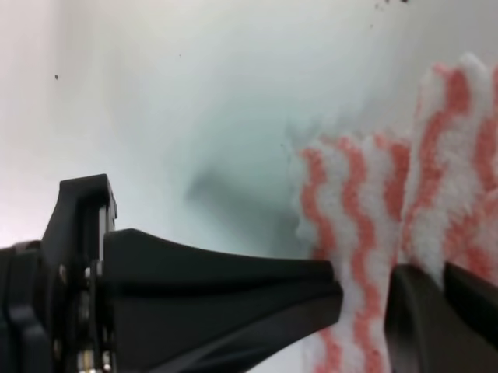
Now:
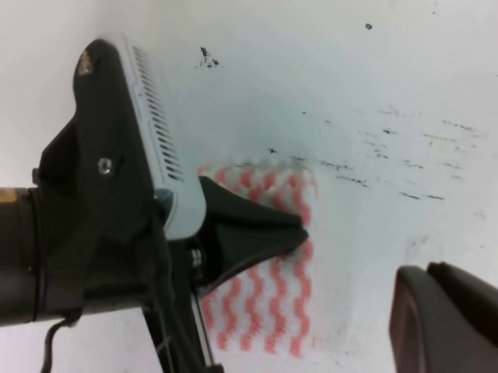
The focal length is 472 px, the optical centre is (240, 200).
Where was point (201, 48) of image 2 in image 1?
out of view
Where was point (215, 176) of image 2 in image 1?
[428, 223]
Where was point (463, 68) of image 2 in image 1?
out of view
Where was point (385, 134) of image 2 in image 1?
out of view
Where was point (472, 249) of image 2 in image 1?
out of view
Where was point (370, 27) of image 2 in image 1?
out of view
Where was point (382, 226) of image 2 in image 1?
out of view
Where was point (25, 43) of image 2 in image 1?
[118, 22]
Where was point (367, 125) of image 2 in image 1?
out of view
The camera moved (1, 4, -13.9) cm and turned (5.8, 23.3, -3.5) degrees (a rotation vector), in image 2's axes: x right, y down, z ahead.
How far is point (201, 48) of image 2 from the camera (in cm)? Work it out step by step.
In image 1: out of view, so can't triangulate
Depth by eye ≈ 30.3 cm
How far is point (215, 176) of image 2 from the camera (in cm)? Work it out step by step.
In image 1: (428, 223)
Lens distortion: small
Without the rotation = (428, 223) rotated by (-5.8, -23.3, 3.5) degrees = (225, 274)
Shift in y = 274 - 176 = 98 px
Pixels from centre = 274 - 200 = 74 px
Depth = (focal length * move down - pixels from centre * move ahead) / shift = (472 * 4 - 74 * (-13.9)) / 98 = (1888 - (-1028.6)) / 98 = 2916.6 / 98 = 29.8 cm
